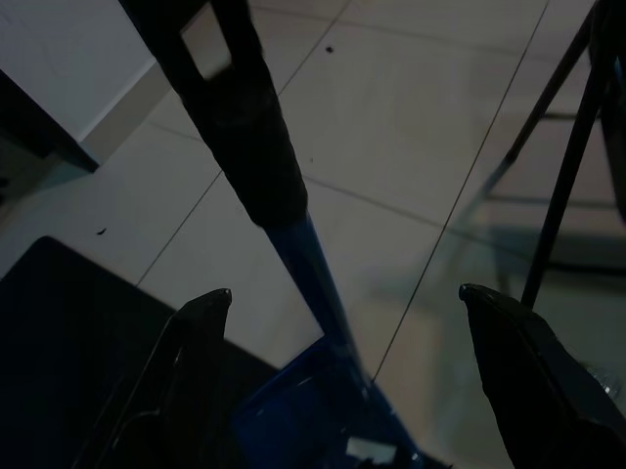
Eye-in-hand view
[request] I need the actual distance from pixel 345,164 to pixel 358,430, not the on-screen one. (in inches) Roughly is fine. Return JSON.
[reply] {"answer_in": 22}
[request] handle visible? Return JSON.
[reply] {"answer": true}
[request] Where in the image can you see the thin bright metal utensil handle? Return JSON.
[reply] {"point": null}
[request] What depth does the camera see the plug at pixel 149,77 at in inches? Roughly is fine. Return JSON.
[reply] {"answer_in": null}
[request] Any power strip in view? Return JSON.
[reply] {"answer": false}
